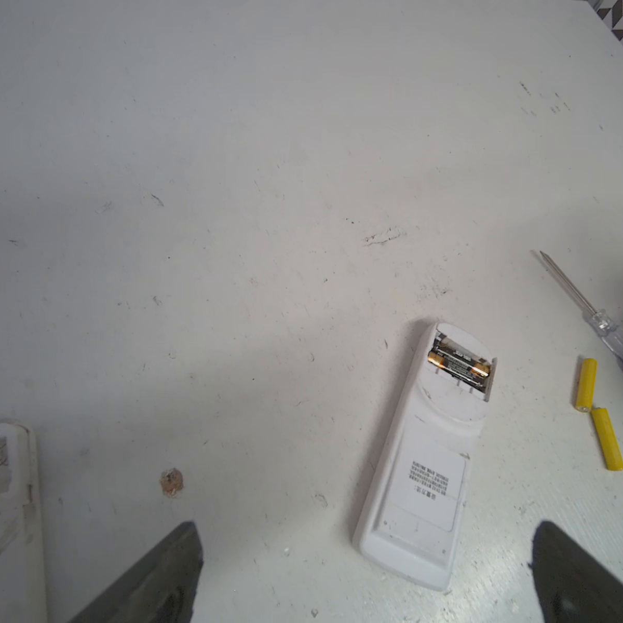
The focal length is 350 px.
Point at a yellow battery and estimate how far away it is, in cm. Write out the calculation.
Position in the image: (587, 377)
Endpoints: (582, 411), (590, 358)
Apparent size = √((590 - 582)² + (411 - 358)²) = 54 px
Actual size ≈ 4.4 cm
Depth = focal length × actual size / apparent size = 350 × 4.4 / 54 = 28.5 cm
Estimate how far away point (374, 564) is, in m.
0.191
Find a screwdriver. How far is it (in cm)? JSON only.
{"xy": [614, 338], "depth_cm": 31.3}
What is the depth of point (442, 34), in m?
0.412
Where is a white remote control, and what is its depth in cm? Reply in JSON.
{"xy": [410, 515], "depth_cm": 19.3}
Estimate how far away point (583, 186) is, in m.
0.388
